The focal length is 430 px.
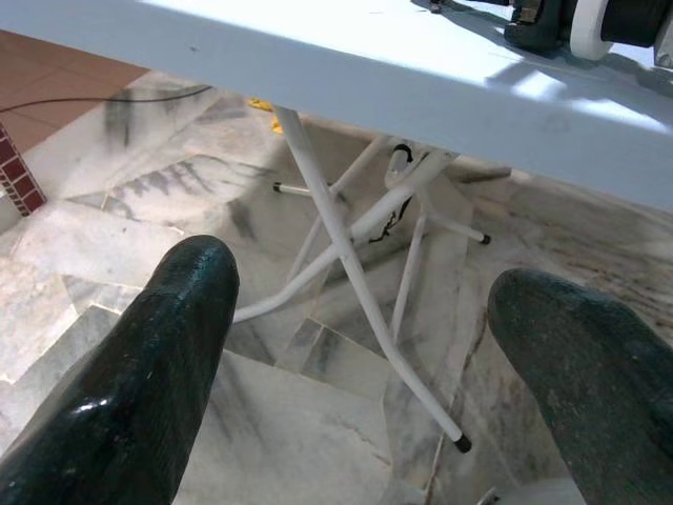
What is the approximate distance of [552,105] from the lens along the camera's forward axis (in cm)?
19.1

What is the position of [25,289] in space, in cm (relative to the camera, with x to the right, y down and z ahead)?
(-69.2, 8.8, 92.9)

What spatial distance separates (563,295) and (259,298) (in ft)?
2.99

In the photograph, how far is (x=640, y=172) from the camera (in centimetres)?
19.7

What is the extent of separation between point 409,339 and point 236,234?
494mm

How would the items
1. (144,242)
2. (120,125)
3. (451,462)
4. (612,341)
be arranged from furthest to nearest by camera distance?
(120,125) > (144,242) > (451,462) > (612,341)

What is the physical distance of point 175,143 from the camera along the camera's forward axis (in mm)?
1284

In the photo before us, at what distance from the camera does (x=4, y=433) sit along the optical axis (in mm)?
757

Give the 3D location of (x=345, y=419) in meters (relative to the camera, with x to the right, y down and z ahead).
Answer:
(0.010, 0.333, 0.836)

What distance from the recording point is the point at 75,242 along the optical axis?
1.02 metres

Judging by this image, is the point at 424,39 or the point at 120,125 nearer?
the point at 424,39

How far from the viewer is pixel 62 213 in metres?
1.07

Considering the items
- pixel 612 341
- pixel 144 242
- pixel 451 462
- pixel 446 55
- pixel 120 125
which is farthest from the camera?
pixel 120 125

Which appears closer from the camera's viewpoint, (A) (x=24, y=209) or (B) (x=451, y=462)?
(B) (x=451, y=462)

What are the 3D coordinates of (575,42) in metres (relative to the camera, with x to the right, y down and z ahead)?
(0.113, -0.099, 0.203)

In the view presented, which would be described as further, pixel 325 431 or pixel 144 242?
pixel 144 242

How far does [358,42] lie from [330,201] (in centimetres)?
37.8

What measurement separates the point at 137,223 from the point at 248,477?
25.98 inches

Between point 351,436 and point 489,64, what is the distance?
766mm

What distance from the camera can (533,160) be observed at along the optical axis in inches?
8.30

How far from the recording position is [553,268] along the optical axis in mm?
1094

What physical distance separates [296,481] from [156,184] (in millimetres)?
833

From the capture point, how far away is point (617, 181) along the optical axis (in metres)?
0.20
